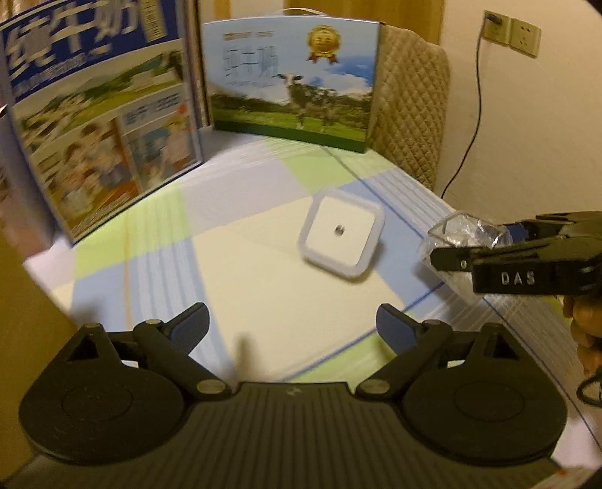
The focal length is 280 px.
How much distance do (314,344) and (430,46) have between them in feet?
2.49

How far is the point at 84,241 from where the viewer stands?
0.27 metres

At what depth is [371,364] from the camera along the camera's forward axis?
0.609 feet

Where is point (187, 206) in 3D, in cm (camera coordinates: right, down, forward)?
(-12.5, -3.7, 31.3)

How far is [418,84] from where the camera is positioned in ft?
1.93

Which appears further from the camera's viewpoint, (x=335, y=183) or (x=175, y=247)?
(x=335, y=183)

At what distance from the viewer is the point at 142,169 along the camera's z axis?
30.5cm

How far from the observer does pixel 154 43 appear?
8.95 inches

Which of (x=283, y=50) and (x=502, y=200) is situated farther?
(x=502, y=200)

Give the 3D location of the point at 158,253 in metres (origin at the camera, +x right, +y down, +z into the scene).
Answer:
(-0.136, 0.016, 0.260)

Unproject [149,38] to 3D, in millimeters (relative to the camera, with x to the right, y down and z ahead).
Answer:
(-158, -218, 219)

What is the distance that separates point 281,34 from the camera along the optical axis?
316 millimetres

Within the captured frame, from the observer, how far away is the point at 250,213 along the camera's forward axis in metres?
0.30

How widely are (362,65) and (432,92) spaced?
0.46 meters

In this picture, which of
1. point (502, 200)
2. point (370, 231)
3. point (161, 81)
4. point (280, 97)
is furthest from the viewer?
point (502, 200)

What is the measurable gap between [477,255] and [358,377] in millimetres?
116

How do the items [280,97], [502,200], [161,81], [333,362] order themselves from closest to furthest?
1. [333,362]
2. [161,81]
3. [280,97]
4. [502,200]

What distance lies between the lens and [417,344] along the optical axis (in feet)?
0.26

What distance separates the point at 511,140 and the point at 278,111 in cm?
62.5

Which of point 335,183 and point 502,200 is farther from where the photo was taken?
point 502,200

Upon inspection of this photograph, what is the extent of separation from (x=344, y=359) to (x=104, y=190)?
1.012 ft

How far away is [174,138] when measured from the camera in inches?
12.70

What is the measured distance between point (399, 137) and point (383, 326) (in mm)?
654
